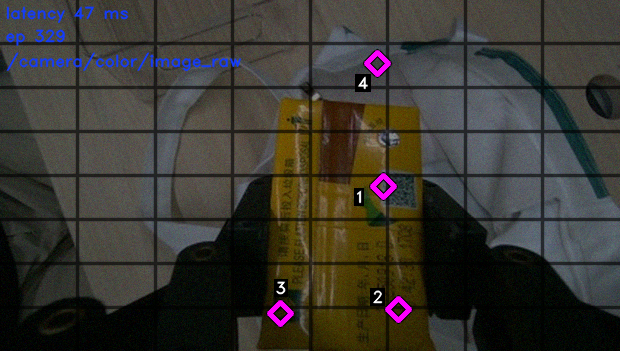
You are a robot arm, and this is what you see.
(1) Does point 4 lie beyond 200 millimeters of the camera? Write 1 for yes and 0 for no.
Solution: 1
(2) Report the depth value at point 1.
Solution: Roughly 82 millimeters.
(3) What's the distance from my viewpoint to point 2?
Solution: About 74 millimeters.
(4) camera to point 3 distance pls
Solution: 74 millimeters from the camera.
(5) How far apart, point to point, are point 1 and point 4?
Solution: About 218 millimeters.
